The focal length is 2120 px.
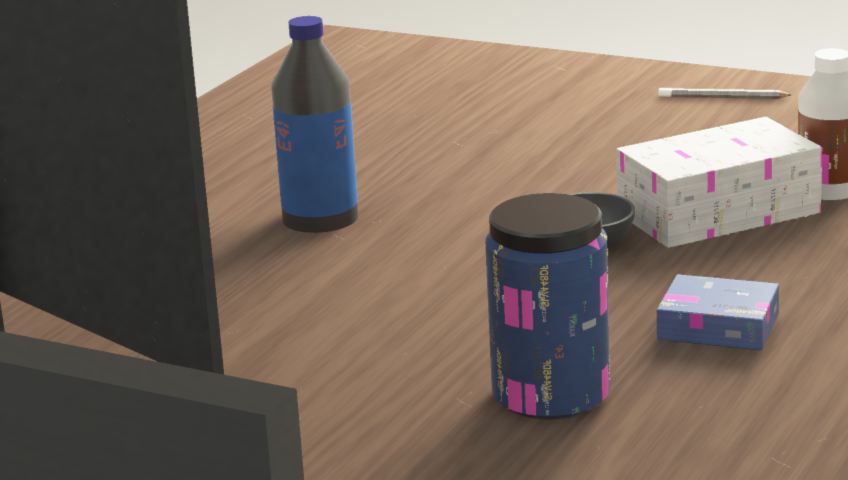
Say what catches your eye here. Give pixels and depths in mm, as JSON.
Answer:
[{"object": "jar", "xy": [548, 305], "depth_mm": 1496}, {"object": "box", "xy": [718, 312], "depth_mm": 1627}]

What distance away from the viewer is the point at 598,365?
153.2cm

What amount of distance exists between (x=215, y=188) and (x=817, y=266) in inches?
22.79

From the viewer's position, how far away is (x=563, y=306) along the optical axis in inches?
58.93

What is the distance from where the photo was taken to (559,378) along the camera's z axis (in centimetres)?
151.9

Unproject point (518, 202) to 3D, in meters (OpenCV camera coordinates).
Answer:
(0.069, -0.027, 1.536)

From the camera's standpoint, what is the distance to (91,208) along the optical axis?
1333mm

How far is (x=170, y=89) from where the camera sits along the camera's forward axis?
1232mm

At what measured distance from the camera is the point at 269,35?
468.0cm

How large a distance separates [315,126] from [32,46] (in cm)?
54.4

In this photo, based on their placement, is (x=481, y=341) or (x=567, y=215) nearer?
(x=567, y=215)

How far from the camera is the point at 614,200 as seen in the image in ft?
6.040

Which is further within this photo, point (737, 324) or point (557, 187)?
point (557, 187)

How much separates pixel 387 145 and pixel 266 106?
0.185 metres

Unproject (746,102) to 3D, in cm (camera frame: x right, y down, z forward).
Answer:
(32.6, -13.9, 213.9)

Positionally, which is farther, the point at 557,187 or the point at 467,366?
the point at 557,187

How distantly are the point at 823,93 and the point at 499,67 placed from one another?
503 millimetres

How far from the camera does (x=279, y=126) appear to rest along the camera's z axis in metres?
1.860
